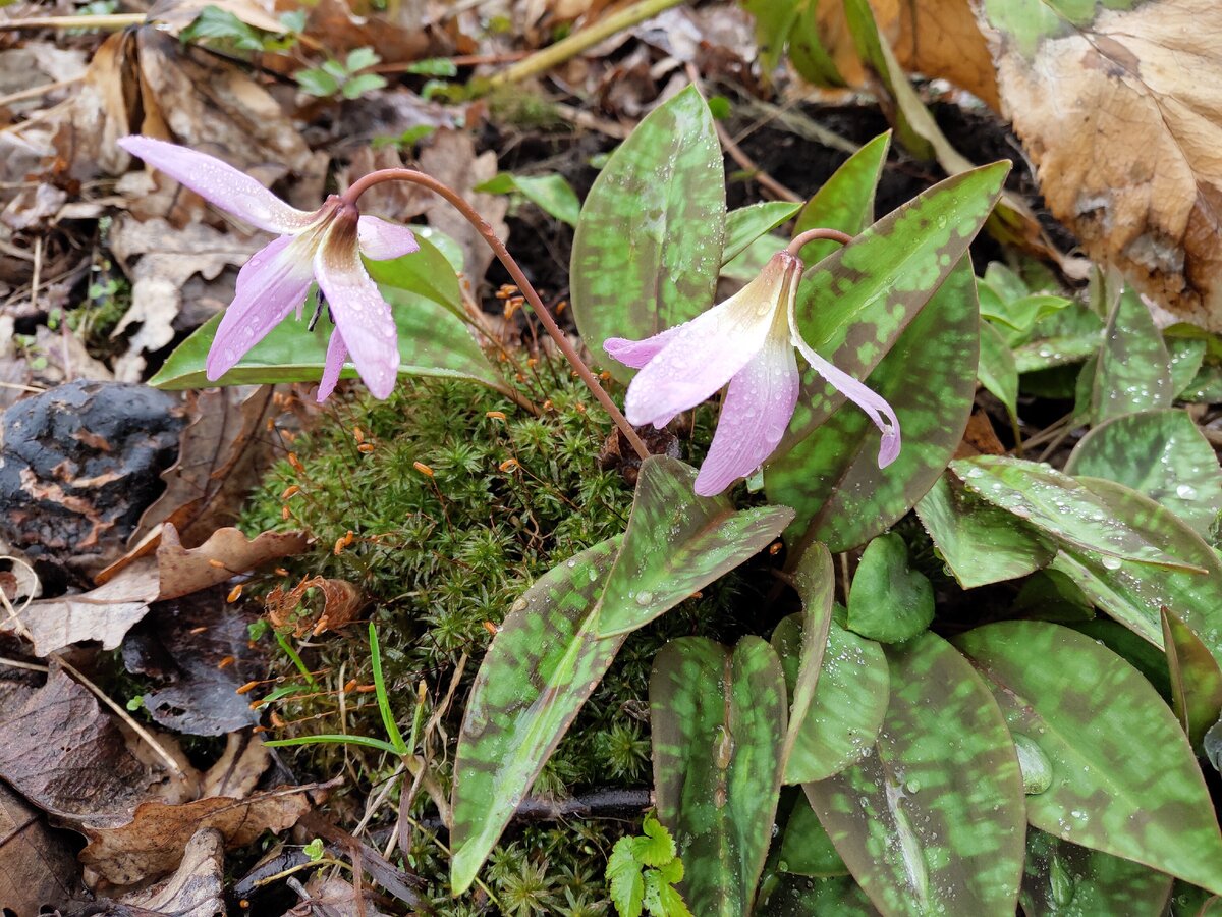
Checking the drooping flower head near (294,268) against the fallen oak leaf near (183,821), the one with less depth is the drooping flower head.
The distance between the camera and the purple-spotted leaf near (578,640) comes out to 8.1 inches.
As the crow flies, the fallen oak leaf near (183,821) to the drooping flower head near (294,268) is 4.7 inches.
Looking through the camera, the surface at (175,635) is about 10.2 inches away.
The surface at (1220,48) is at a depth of 10.9 inches.
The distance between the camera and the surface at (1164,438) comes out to 9.7 inches.
